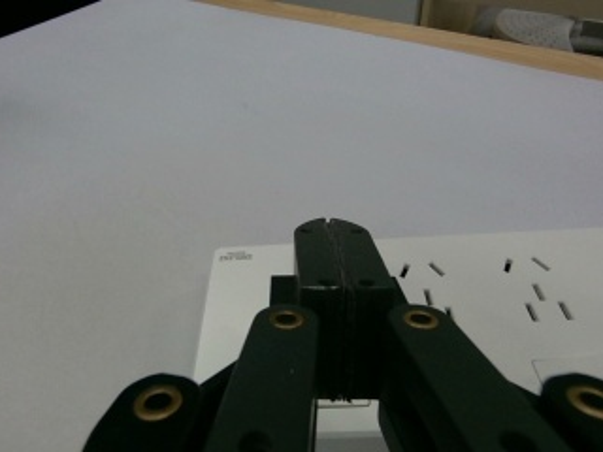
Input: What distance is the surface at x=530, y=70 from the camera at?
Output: 34.3 cm
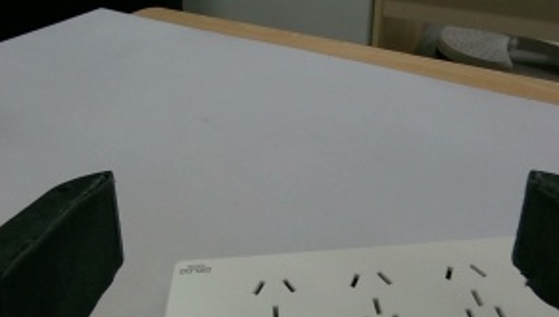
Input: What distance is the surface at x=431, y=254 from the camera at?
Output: 20.0 cm
